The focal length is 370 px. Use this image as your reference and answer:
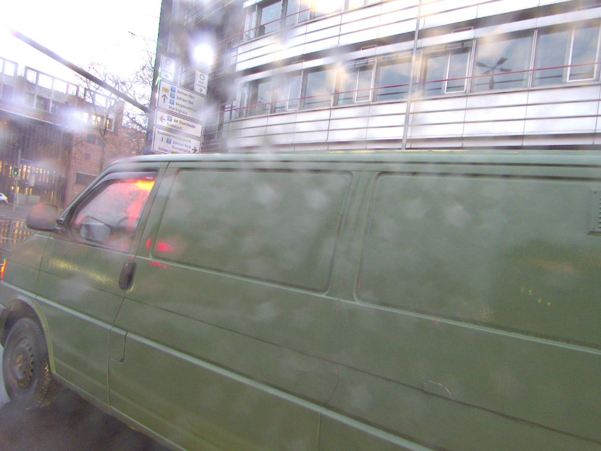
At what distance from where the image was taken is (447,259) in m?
1.21

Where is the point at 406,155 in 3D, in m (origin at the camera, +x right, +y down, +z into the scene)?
(0.44, -0.28, 1.54)

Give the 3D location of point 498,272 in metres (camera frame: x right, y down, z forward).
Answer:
(0.61, 0.14, 1.13)

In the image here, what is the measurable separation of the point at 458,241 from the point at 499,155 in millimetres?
339

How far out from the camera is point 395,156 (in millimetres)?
1579

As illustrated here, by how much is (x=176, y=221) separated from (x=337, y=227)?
1.04 m

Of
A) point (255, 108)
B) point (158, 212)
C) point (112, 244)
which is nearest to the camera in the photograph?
point (255, 108)

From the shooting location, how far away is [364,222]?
156cm

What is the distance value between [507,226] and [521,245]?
184 millimetres

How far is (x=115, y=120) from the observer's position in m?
14.9

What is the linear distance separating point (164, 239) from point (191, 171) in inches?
15.6

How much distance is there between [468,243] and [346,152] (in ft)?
2.16

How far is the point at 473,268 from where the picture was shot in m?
1.17

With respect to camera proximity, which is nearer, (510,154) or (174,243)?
(510,154)

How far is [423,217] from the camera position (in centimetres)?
143

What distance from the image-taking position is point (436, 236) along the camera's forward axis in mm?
1243

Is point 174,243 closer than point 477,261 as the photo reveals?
No

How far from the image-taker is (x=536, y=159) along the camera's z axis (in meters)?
1.25

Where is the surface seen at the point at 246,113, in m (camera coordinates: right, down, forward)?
(-0.27, -0.54, 1.87)

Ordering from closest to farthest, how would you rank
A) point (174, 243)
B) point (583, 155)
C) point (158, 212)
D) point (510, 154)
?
point (583, 155), point (510, 154), point (174, 243), point (158, 212)

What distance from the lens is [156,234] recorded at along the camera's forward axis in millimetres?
2099

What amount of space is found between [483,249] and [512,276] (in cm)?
12
